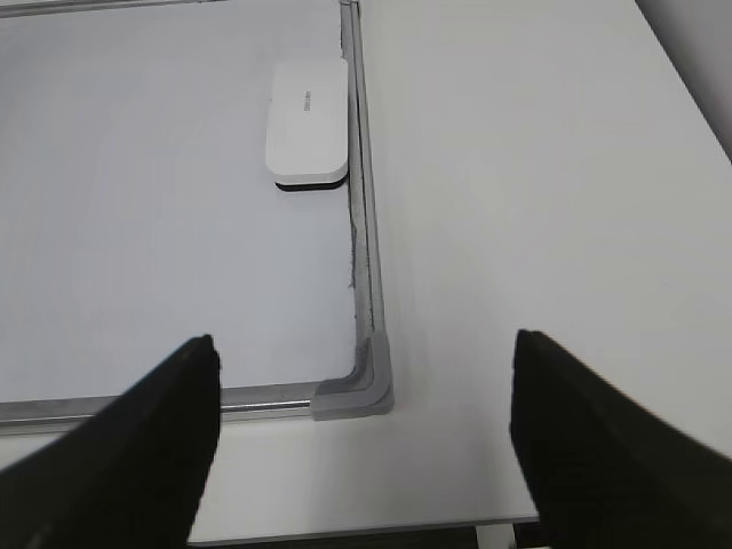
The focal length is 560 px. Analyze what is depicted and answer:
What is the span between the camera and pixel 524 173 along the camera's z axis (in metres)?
0.44

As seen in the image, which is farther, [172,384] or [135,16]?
[135,16]

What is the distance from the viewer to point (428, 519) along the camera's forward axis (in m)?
0.30

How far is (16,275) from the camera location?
0.40 metres

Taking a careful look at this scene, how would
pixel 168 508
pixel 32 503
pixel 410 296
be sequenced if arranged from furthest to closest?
1. pixel 410 296
2. pixel 168 508
3. pixel 32 503

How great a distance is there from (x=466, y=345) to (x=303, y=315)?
0.350ft

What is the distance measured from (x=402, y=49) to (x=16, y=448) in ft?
1.44

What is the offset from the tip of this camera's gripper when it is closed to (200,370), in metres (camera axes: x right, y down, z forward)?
(-0.030, -0.004, -0.015)

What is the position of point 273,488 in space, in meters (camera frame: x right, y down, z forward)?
(-0.052, 0.129, 0.310)

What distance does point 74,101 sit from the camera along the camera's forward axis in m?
0.51

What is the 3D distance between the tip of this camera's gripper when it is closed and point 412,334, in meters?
0.24

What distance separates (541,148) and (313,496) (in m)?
0.31

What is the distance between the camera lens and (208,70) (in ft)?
1.71

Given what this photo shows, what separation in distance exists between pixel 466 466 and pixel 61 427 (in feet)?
0.77

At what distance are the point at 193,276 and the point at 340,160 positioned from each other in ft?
0.44

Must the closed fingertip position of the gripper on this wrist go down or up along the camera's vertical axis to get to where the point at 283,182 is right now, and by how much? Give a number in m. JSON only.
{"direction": "up", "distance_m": 0.079}

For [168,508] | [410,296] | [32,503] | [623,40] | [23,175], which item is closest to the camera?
[32,503]

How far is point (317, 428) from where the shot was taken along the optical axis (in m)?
0.33

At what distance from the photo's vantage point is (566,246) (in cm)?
39.6

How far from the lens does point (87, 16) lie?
581 millimetres

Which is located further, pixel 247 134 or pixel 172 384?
pixel 247 134

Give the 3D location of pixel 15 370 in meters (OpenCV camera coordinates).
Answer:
(-0.220, 0.073, 0.353)

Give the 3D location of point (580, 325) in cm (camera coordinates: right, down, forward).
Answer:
(13.5, 4.6, 36.0)

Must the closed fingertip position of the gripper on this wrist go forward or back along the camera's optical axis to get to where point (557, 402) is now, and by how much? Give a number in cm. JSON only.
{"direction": "back", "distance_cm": 2.6}

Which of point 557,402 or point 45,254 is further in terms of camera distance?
point 45,254

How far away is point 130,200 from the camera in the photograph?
43.3cm

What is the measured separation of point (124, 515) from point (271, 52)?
51.7cm
